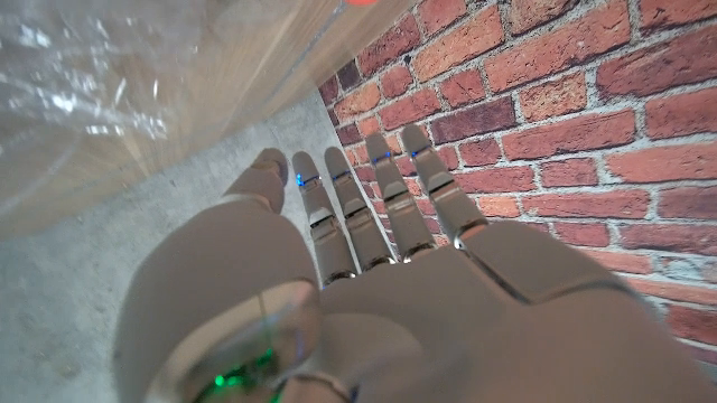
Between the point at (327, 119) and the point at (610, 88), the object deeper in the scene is the point at (327, 119).
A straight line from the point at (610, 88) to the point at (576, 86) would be 3.9cm long.
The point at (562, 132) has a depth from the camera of 43.4cm.
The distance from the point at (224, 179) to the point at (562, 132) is 80.3cm.
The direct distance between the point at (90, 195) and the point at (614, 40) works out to 88.7cm.
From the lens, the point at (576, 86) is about 39.0cm away.
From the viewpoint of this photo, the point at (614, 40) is 34.0cm away.
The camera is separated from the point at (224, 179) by 73.4cm.
